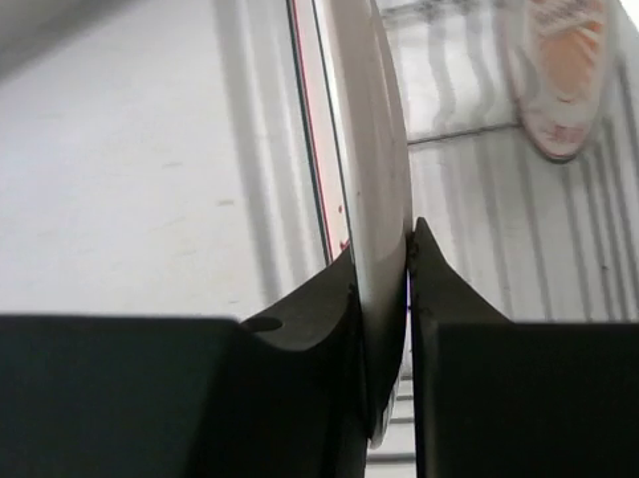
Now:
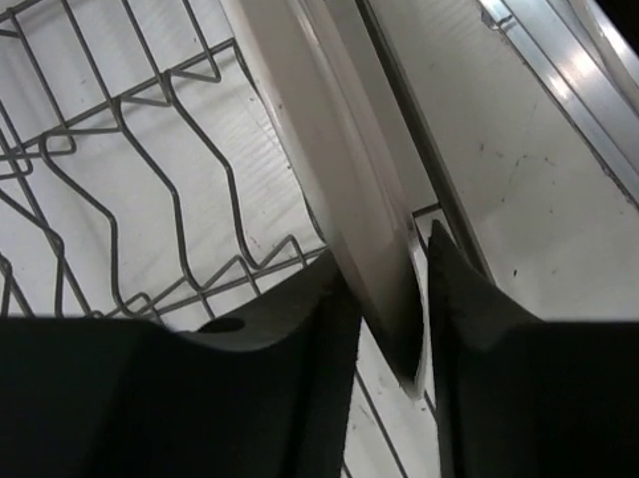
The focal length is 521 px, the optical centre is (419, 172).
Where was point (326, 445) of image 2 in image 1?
on the gripper
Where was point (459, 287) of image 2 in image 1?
on the gripper
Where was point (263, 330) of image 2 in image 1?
on the gripper
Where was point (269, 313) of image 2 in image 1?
on the gripper
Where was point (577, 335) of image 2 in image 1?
on the gripper
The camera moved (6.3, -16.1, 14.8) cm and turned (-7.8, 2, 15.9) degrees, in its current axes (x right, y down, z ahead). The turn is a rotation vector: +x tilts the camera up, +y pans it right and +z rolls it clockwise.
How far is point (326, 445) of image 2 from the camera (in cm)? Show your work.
In image 1: it moves with the camera, so can't triangulate
Depth by eye: about 9.3 cm
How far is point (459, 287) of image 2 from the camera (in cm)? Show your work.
In image 1: it moves with the camera, so can't triangulate
Depth by eye: about 9.4 cm
